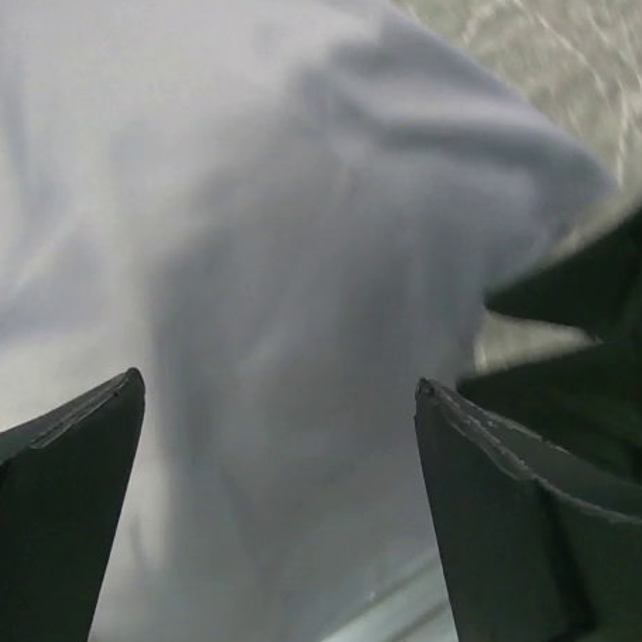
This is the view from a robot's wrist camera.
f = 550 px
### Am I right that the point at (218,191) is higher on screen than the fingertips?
Yes.

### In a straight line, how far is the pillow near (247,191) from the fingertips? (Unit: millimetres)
91 mm.

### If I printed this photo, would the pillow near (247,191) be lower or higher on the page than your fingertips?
Higher.

